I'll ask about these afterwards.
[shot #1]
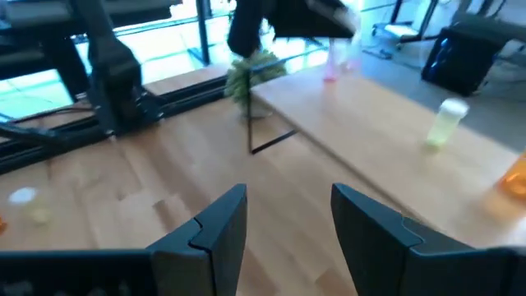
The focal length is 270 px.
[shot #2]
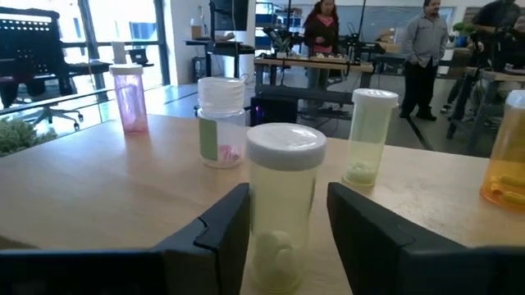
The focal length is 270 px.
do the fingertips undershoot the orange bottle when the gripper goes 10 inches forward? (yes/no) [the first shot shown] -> no
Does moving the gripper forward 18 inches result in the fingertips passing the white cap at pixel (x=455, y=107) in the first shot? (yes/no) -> yes
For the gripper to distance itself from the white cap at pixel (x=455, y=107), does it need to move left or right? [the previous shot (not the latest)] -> left
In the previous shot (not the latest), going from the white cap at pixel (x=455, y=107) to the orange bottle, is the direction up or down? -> down
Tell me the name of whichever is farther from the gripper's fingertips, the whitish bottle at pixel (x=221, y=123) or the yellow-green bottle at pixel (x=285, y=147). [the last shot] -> the whitish bottle
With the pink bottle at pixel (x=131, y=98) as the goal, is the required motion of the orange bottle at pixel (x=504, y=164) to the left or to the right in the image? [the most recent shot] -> left
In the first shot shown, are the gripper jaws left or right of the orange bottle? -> left
